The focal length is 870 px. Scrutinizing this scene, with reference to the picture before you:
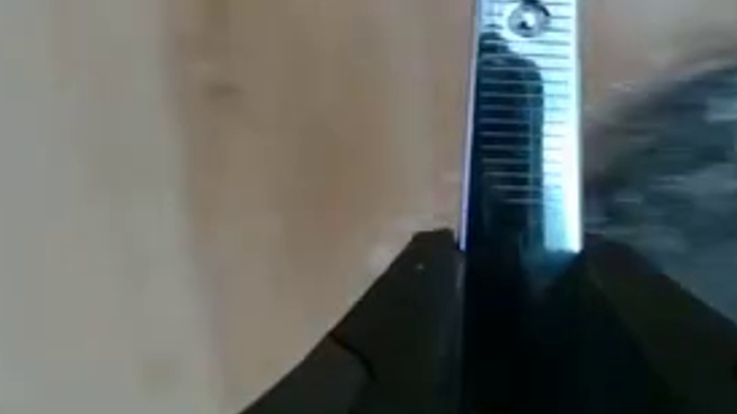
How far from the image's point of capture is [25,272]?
0.540ft

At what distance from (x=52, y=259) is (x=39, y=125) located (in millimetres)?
25

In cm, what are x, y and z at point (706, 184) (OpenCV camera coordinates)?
(6.1, -0.4, 15.4)

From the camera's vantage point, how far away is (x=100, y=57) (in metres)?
0.155

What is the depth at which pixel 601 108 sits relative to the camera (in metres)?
0.159

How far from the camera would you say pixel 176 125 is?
0.520ft

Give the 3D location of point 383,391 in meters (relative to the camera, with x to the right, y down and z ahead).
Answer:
(0.001, 0.014, 0.068)

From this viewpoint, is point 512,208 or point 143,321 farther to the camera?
point 143,321

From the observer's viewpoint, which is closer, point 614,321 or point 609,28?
point 614,321

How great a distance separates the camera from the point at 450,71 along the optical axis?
157 millimetres

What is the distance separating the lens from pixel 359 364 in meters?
0.073

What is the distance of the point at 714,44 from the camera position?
0.157 m

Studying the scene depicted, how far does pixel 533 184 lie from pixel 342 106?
66 mm

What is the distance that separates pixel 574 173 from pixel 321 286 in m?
0.077

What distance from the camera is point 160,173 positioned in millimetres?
161

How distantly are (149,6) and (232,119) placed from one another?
2.4cm
